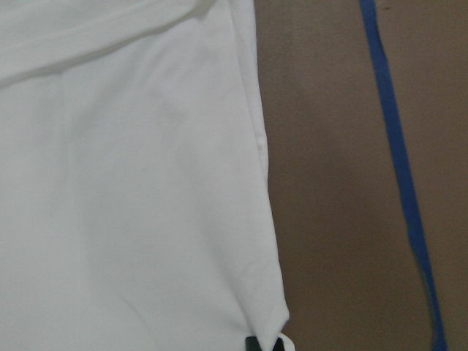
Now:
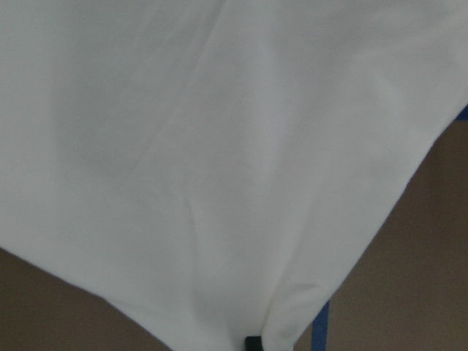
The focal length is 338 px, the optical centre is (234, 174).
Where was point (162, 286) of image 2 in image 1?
out of view
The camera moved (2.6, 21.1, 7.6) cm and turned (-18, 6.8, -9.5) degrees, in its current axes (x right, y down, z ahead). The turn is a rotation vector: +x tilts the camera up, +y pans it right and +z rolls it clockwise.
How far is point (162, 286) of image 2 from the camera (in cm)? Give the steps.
Same point in image 1: out of view, so can't triangulate
Estimated depth ≈ 20.4 cm
